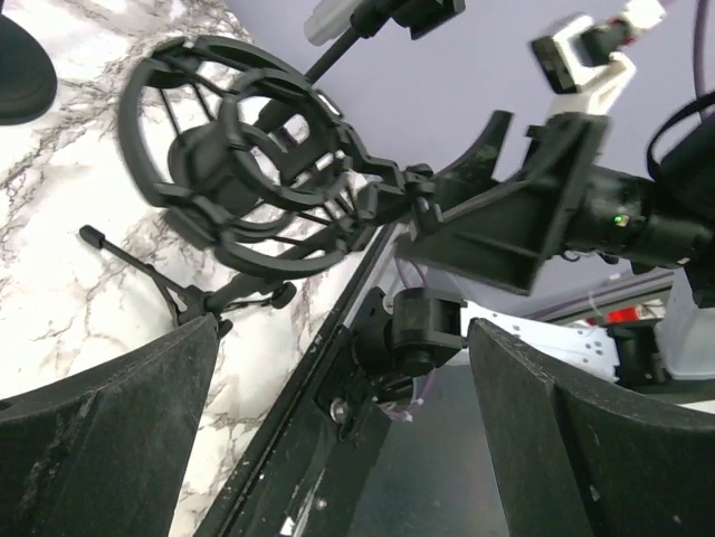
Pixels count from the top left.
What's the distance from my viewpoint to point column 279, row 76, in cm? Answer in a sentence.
Measured from the camera, point column 279, row 76 is 17.1cm away.
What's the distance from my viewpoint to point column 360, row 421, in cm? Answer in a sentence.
Measured from the camera, point column 360, row 421 is 51.9cm away.
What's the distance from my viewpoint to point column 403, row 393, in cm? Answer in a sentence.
Measured from the camera, point column 403, row 393 is 58.2cm away.
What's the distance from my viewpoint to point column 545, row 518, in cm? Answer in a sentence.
Measured from the camera, point column 545, row 518 is 8.7cm away.
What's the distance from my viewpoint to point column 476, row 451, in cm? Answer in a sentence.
Measured from the camera, point column 476, row 451 is 65.4cm away.
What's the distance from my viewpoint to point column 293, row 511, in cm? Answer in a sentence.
Measured from the camera, point column 293, row 511 is 42.8cm away.
